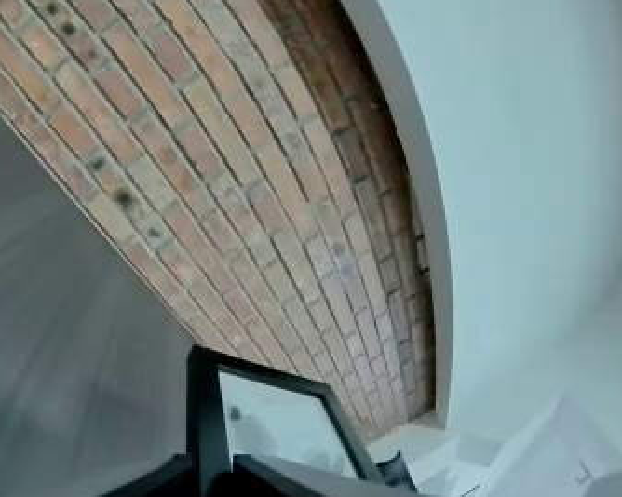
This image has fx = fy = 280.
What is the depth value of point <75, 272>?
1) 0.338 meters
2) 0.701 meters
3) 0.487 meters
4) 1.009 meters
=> 1)
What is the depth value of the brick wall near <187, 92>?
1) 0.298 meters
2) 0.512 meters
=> 2)
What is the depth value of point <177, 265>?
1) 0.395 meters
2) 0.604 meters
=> 2)
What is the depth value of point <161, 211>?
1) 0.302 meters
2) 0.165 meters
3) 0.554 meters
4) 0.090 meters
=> 3)
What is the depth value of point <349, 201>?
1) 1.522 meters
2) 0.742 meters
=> 2)
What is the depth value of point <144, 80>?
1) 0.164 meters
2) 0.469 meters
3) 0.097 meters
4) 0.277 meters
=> 2)
